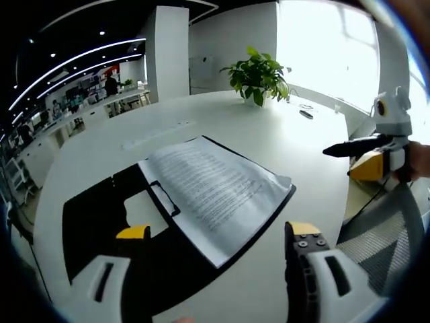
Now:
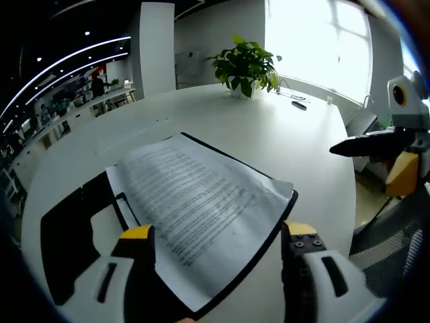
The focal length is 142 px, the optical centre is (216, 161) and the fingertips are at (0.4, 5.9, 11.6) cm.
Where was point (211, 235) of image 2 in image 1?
[230, 209]
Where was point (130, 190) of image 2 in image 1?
[164, 179]
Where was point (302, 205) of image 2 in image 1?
[299, 196]
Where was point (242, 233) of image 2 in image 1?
[252, 210]
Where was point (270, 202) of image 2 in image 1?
[274, 191]
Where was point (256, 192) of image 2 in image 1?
[263, 183]
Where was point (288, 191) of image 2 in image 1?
[287, 183]
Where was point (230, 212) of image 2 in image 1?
[244, 195]
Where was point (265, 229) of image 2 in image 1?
[269, 208]
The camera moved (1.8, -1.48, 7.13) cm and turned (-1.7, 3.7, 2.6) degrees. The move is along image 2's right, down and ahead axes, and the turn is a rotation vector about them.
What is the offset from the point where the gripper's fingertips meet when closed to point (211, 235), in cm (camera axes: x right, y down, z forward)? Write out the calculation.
In image 1: (230, 209)
Lens distortion: too large to triangulate
Depth by eye ≈ 15.0 cm
Right of the camera ≈ -0.7 cm
Down from the camera ≈ 8.6 cm
From the fingertips = (right, down, depth) - fingertips = (-0.7, 8.6, 15.0) - (0.4, 5.9, 11.6) = (-1.1, 2.7, 3.4) cm
Would closing now pinch that exact spot? no
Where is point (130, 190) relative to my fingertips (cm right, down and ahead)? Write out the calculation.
In image 1: (164, 179)
Lens distortion: too large to triangulate
Depth by eye ≈ 19.7 cm
Right of the camera ≈ -14.1 cm
Down from the camera ≈ 4.8 cm
From the fingertips = (right, down, depth) - fingertips = (-14.1, 4.8, 19.7) - (0.4, 5.9, 11.6) = (-14.5, -1.1, 8.1) cm
Would closing now pinch that exact spot? no
